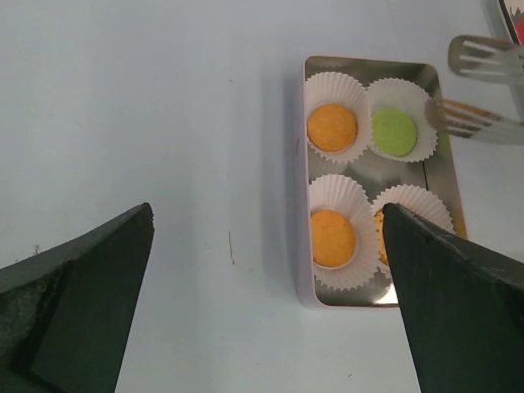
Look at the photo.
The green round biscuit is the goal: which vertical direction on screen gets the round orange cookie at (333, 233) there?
Up
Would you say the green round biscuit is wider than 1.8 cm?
Yes
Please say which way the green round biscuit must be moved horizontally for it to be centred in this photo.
Left
